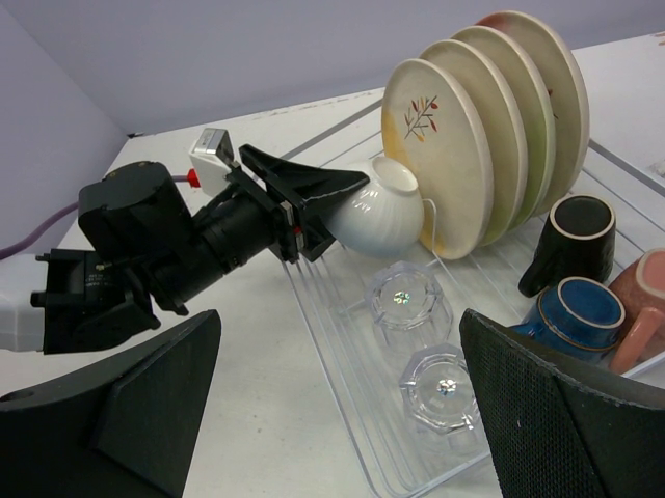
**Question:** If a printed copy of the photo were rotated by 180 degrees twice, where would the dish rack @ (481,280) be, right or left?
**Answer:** right

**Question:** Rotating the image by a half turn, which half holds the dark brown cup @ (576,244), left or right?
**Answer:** left

